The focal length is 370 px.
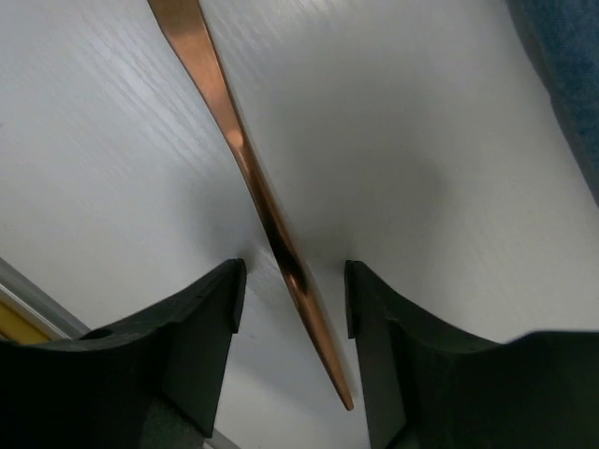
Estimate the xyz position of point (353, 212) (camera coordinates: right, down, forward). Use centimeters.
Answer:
(1.7, -0.3, 13.9)

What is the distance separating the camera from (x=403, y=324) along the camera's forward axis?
0.08 meters

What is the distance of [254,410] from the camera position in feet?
0.62

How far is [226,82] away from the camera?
4.75 inches

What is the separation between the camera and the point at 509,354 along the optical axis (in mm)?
35

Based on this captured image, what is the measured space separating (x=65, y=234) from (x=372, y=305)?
0.13 metres

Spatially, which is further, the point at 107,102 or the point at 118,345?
the point at 107,102

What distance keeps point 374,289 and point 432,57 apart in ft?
0.24

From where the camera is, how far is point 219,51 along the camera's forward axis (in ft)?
0.38

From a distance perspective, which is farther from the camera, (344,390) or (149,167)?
(344,390)

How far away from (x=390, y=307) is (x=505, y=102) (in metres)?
0.08

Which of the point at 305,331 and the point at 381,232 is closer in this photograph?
the point at 381,232

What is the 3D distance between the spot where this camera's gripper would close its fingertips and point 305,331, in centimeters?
3.4

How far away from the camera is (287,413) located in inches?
7.46

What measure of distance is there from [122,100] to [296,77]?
0.06 metres

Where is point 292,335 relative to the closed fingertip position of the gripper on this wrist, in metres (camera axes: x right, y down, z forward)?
(-0.001, 0.032, 0.017)

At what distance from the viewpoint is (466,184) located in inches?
5.18

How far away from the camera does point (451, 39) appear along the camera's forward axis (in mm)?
112

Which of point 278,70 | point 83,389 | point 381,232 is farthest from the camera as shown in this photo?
point 381,232

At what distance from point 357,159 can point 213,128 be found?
0.05 metres

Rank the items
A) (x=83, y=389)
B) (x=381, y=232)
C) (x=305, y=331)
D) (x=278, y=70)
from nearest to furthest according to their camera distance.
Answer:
(x=83, y=389), (x=278, y=70), (x=381, y=232), (x=305, y=331)

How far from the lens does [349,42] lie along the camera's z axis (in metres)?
0.11

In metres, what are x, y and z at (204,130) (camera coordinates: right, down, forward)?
(-0.036, -0.032, 0.128)

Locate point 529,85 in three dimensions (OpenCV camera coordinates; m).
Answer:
(0.071, -0.044, 0.116)

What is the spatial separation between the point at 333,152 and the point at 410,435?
9.0cm

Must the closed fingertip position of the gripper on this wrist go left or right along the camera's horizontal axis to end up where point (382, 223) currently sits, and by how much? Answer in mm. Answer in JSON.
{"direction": "right", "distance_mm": 34}

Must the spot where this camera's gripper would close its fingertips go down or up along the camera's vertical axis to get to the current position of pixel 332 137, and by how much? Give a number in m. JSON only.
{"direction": "up", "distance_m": 0.048}
